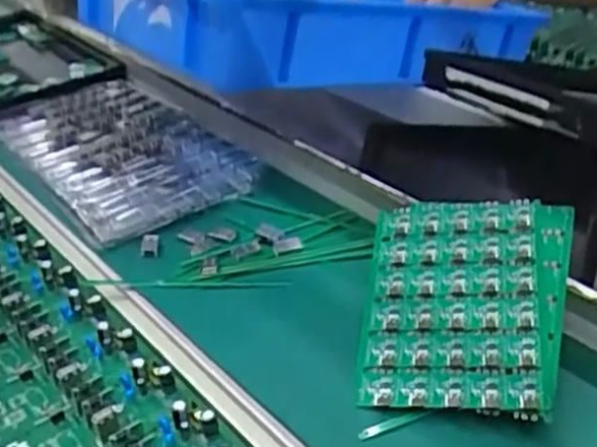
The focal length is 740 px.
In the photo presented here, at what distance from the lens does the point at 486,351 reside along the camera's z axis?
0.465m

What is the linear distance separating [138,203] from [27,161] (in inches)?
7.96

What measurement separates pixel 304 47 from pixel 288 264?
0.748 ft

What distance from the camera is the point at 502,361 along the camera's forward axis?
45.5 cm

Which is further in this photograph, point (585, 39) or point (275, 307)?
point (585, 39)

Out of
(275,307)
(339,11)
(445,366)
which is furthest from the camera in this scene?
(339,11)

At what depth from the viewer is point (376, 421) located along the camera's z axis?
0.453 meters

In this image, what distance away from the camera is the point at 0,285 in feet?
1.937

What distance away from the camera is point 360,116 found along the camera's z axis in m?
0.853

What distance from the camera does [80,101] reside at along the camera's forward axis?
94.3 cm

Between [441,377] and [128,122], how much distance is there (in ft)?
1.807

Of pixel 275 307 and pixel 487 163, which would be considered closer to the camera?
pixel 275 307

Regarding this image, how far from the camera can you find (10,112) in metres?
0.944

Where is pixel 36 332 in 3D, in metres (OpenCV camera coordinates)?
(-0.189, 0.079, 0.534)

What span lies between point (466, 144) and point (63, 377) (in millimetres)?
422

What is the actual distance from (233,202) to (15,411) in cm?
30.0

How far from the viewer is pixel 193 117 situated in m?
0.878

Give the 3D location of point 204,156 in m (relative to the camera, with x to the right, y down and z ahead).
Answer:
(-0.100, -0.072, 0.791)

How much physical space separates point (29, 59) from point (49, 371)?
1021 mm

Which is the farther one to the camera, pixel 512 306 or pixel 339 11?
pixel 339 11

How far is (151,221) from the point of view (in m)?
0.671

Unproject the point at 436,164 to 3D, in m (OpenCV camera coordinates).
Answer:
(0.139, -0.059, 0.751)

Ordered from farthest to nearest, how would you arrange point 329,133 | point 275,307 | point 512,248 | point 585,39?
point 585,39 → point 329,133 → point 275,307 → point 512,248
